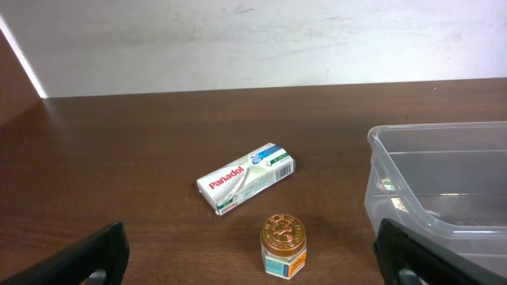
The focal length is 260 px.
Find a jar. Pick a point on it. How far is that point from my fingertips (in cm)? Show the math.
Where the fingertips would meet: at (252, 234), depth ≈ 9.5 cm
Jar: at (282, 232), depth ≈ 22.5 cm
Ahead = object depth - fingertip depth = 22.5 - 9.5 = 13.0 cm
Right of the fingertips ≈ 2.5 cm
Down from the fingertips ≈ 4.4 cm
Straight-line distance = √(ahead² + right² + down²) = √(13.0² + 2.5² + 4.4²) = 14.0 cm
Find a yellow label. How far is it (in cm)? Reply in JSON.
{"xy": [298, 264], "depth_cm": 23.3}
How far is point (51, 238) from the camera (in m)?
0.294
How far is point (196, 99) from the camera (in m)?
0.588
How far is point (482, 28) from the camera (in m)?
0.538
